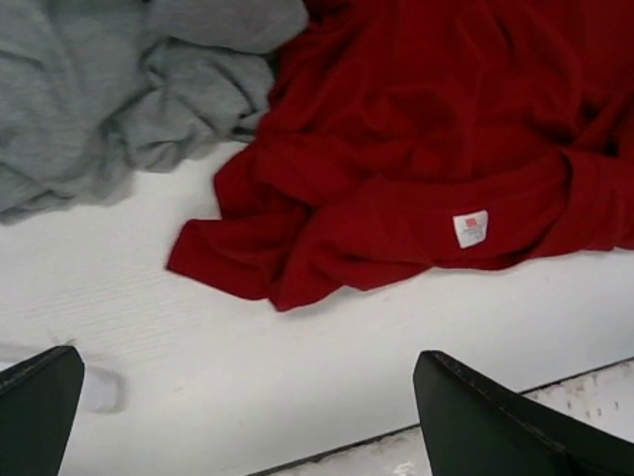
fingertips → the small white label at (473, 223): 316 mm
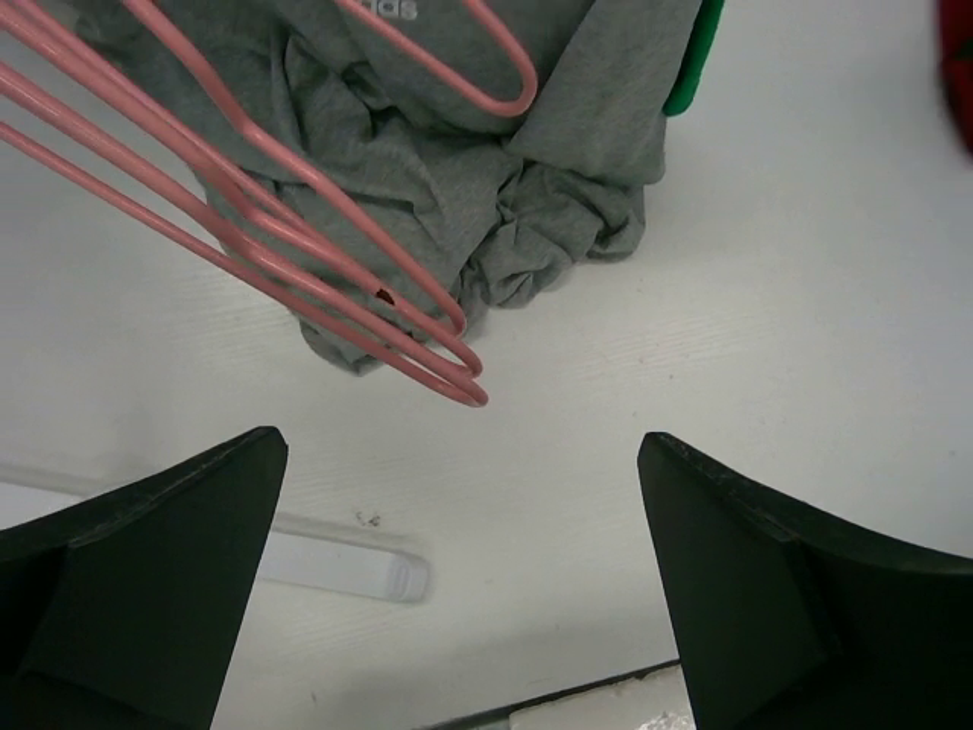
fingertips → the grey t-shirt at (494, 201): 258 mm
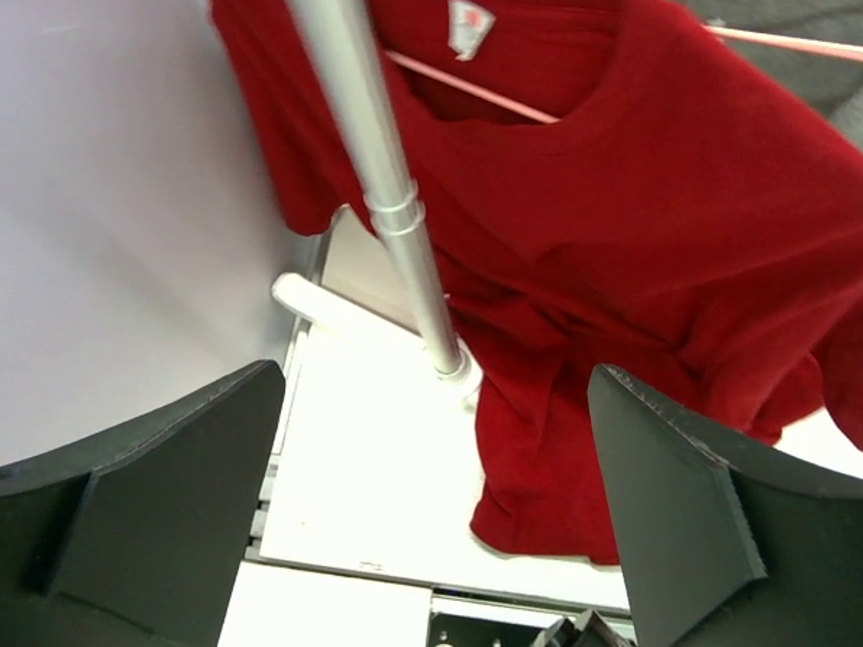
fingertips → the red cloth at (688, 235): 212 mm
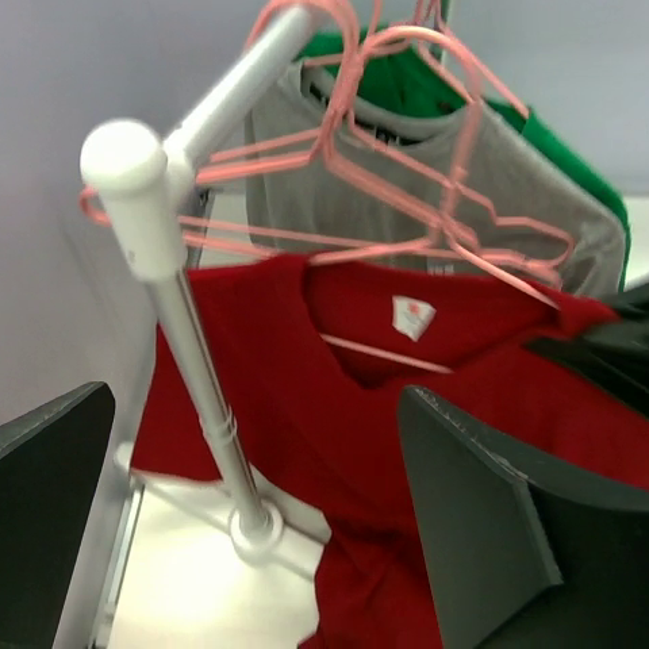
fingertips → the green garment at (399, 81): 450 mm
